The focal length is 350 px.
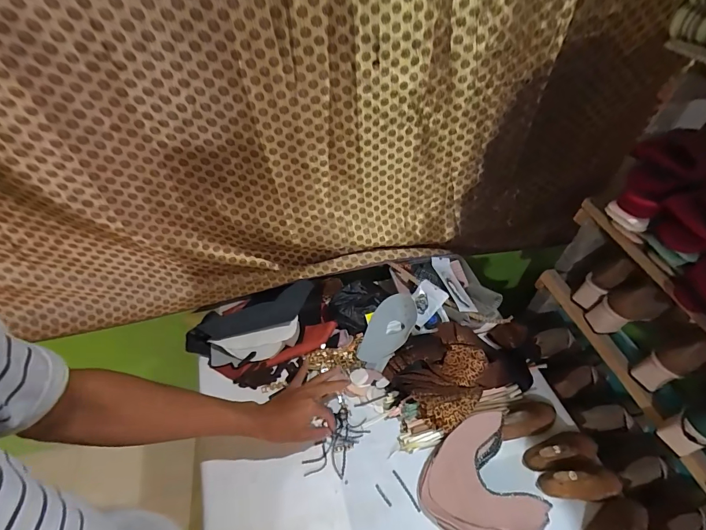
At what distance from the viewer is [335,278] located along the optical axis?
85.1 cm

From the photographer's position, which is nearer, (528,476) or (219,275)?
(528,476)

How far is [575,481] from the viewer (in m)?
0.578

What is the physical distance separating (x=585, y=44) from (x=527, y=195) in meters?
0.340

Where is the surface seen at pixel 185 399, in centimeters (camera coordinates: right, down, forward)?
(-22.9, 18.4, 48.4)

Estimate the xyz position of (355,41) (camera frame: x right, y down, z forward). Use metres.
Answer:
(0.004, -0.340, 0.539)

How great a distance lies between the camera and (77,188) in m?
0.601

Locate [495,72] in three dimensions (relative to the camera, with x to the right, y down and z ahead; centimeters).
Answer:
(25.1, -33.9, 62.2)

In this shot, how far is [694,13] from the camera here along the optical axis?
1.498ft

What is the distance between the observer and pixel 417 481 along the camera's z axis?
0.611 metres

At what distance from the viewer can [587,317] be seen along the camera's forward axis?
71.0cm

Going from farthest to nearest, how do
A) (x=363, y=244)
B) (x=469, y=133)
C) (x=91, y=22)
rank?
(x=363, y=244)
(x=469, y=133)
(x=91, y=22)

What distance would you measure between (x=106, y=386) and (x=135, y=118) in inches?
16.01

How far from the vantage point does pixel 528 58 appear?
61.6 cm

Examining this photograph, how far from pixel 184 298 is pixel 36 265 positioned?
287mm

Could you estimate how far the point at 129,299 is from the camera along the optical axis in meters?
0.834

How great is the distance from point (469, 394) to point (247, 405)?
39.9 cm

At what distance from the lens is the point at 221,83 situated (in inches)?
21.66

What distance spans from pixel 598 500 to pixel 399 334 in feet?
1.420

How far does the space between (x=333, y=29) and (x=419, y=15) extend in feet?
0.429

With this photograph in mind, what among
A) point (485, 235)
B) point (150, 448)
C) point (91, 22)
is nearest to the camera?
point (91, 22)

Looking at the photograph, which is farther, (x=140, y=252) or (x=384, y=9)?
(x=140, y=252)

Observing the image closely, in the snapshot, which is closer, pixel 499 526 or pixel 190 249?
pixel 499 526
